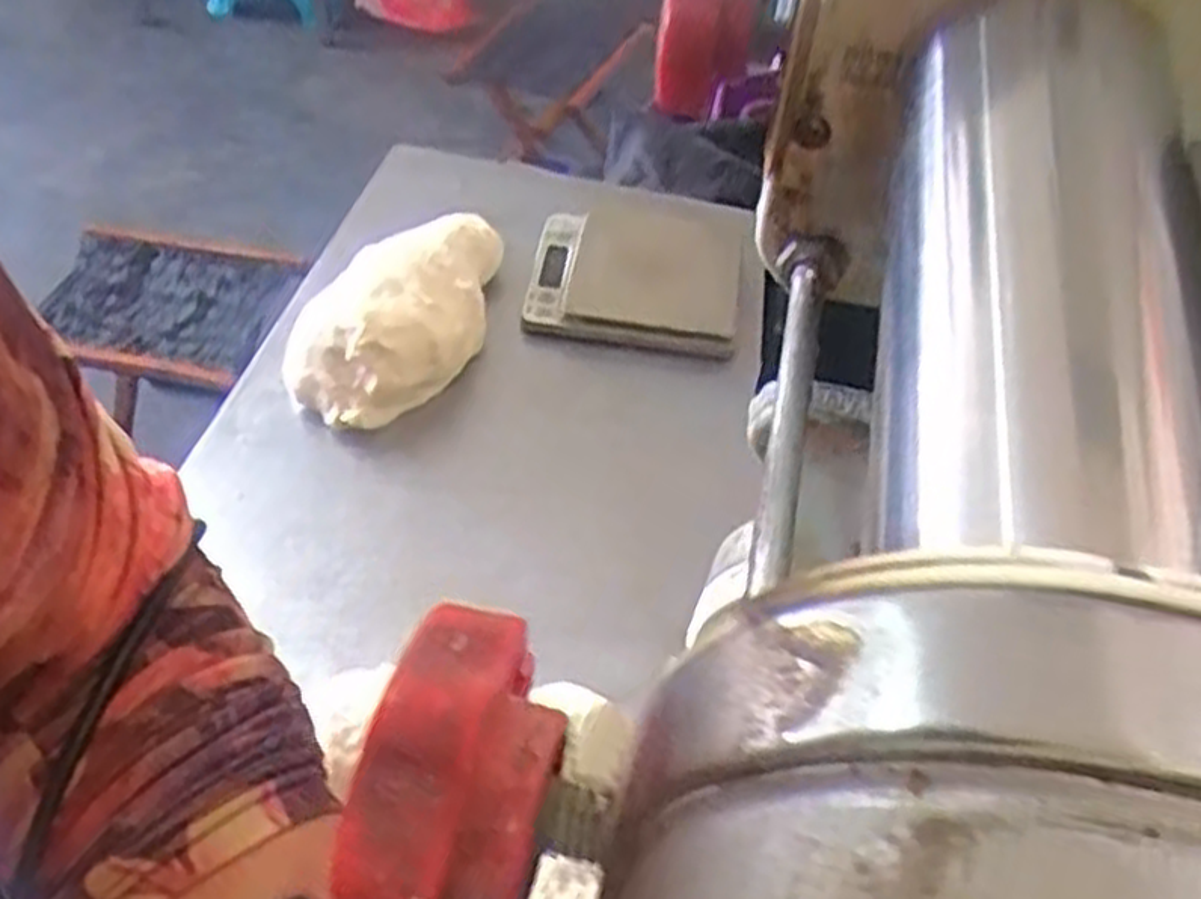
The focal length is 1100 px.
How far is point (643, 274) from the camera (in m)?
0.660
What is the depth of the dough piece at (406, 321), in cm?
61.4
